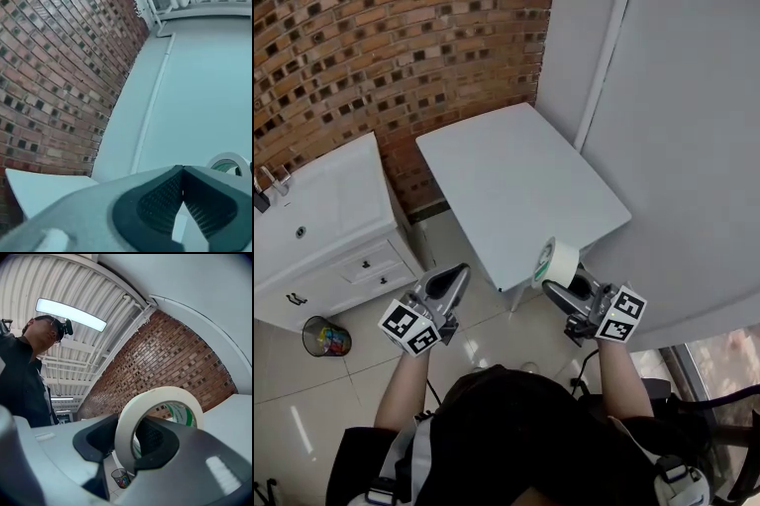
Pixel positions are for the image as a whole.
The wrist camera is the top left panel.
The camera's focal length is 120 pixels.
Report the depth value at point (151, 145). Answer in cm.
approximately 87.3 centimeters
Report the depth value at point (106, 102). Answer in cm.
approximately 112.6 centimeters
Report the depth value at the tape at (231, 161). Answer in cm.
approximately 17.3 centimeters
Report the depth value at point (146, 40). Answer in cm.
approximately 131.5 centimeters
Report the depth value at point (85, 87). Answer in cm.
approximately 93.8 centimeters
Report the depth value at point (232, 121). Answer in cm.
approximately 57.2 centimeters
